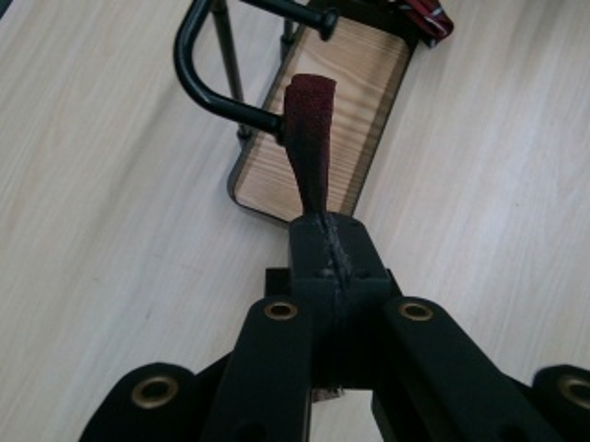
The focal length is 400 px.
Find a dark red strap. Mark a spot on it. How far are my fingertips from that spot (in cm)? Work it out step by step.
Where the fingertips would meet: pixel (321, 247), depth ~ 11.4 cm
Dark red strap: pixel (308, 118), depth ~ 11.9 cm
Ahead = object depth - fingertip depth = 11.9 - 11.4 = 0.5 cm
Right of the fingertips ~ -0.3 cm
Down from the fingertips ~ -3.8 cm
Total distance = sqrt(ahead**2 + right**2 + down**2) = sqrt(0.5**2 + (-0.3)**2 + (-3.8)**2) = 3.8 cm
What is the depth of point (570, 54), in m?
0.356
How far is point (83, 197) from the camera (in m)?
0.338
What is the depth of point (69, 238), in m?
0.332
